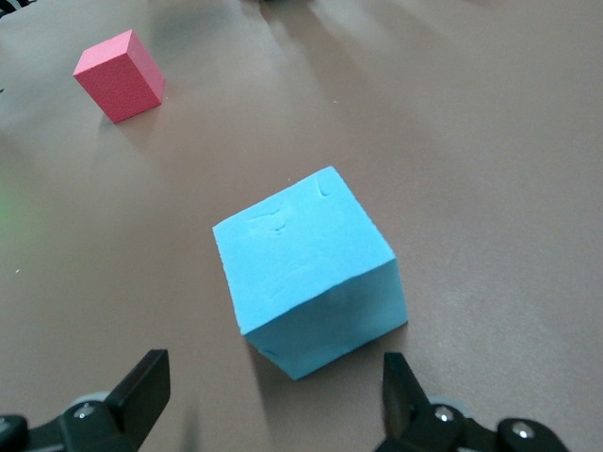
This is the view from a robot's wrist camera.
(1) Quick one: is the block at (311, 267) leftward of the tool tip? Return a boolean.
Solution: false
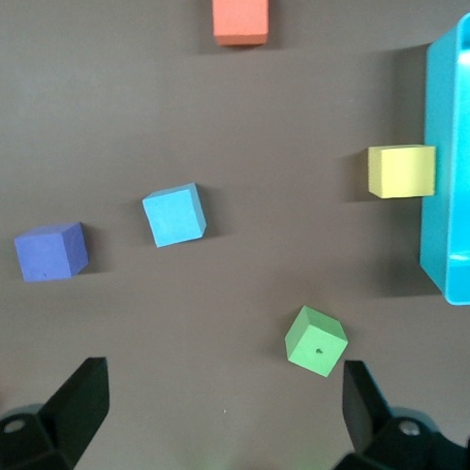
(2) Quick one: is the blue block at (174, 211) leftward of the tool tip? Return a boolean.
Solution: true
